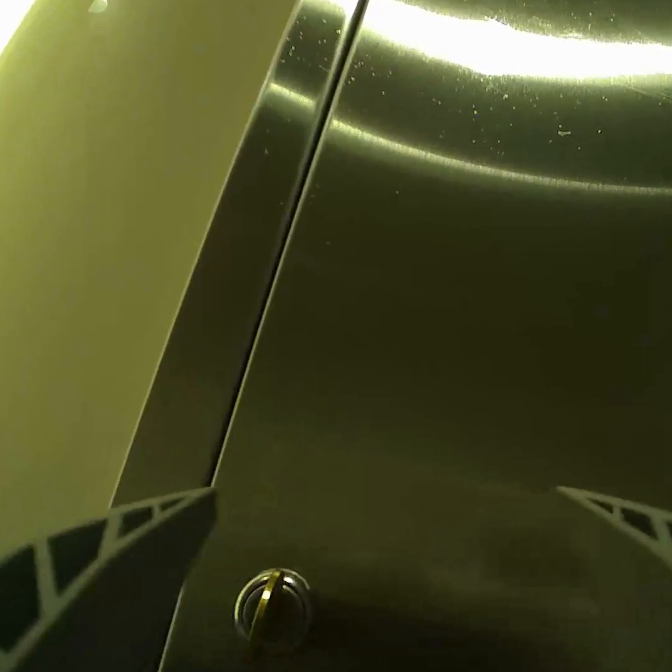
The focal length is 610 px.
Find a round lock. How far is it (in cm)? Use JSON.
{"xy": [273, 608], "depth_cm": 15.1}
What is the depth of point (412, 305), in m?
0.181
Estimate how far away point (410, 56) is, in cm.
21.8
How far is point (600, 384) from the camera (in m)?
0.172
